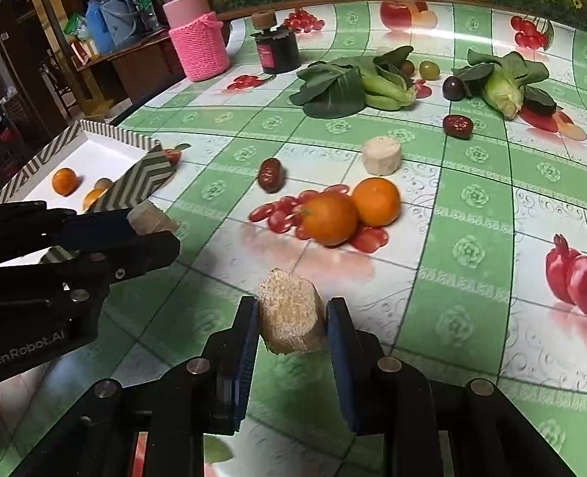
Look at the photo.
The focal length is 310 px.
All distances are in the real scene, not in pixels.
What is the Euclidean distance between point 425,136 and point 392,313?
164 mm
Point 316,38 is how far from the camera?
443 mm
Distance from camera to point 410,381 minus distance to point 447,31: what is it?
-274 mm
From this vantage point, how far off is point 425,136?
239 mm
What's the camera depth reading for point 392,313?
152 mm
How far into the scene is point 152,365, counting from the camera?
155 mm
